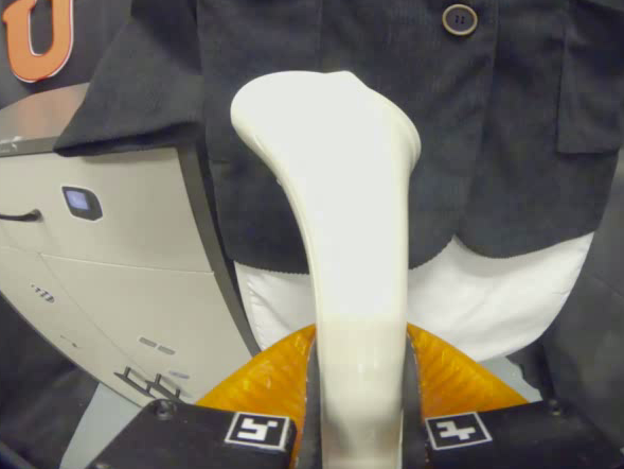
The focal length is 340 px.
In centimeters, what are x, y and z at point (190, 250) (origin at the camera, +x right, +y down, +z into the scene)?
(-11.7, 2.1, 31.4)

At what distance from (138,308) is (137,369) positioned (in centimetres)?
29.5

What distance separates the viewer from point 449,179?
21.9 centimetres

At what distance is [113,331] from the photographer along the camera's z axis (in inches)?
17.93

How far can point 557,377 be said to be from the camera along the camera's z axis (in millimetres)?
922

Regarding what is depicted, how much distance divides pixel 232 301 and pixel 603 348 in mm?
1106

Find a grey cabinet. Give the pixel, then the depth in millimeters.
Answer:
[104,229], 299 millimeters

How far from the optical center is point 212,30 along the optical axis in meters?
0.17

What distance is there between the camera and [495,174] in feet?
0.72

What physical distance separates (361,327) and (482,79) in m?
0.19

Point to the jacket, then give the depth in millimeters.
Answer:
(357,4), 159 millimeters

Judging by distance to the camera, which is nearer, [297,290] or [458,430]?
[458,430]

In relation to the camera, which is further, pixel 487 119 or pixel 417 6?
pixel 487 119

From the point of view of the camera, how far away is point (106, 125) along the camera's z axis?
0.659 feet

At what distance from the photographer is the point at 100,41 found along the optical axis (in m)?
0.51

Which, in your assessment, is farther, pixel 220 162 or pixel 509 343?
pixel 509 343

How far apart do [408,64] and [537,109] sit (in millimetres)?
107

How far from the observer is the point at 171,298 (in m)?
0.37

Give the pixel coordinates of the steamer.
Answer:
(341,229)

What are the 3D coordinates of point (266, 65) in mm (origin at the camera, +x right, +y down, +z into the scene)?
(-31, -113, 179)
